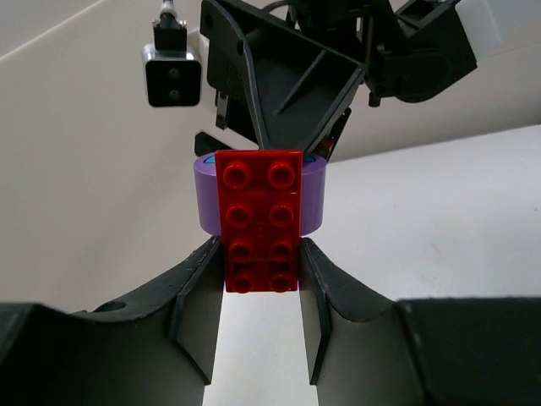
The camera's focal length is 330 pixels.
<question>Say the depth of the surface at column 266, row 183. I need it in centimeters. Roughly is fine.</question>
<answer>12 cm</answer>
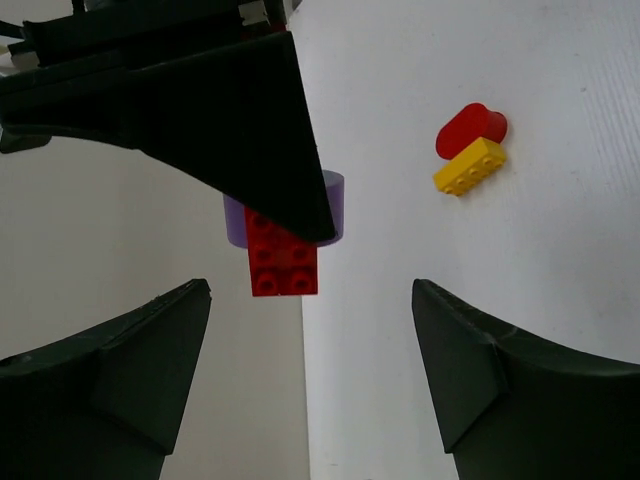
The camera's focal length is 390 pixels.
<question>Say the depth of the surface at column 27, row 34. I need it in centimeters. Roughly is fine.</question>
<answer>12 cm</answer>
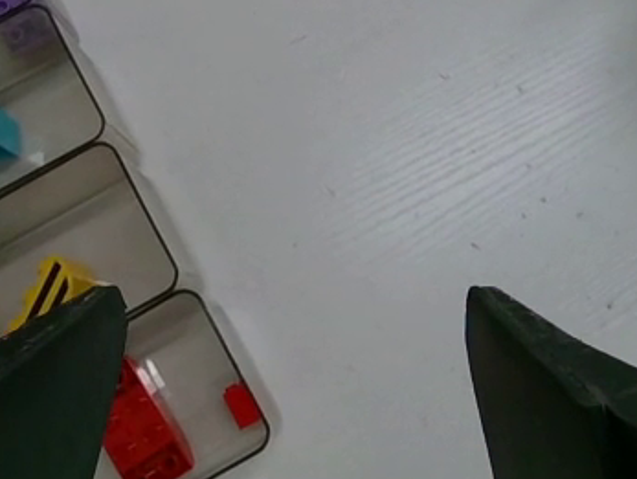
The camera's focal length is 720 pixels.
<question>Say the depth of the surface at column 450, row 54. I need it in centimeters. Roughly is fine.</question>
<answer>39 cm</answer>
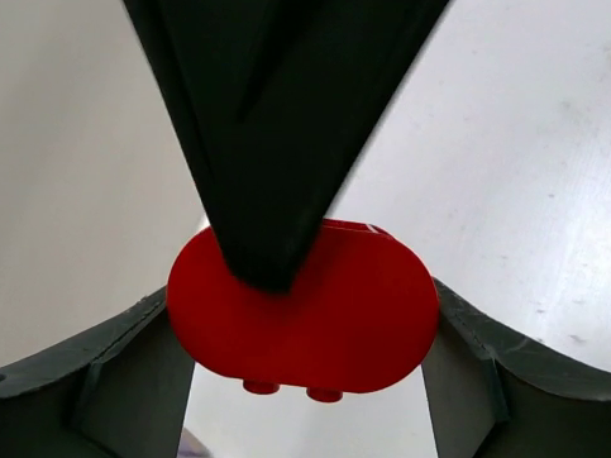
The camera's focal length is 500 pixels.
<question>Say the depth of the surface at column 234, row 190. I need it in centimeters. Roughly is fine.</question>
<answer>9 cm</answer>
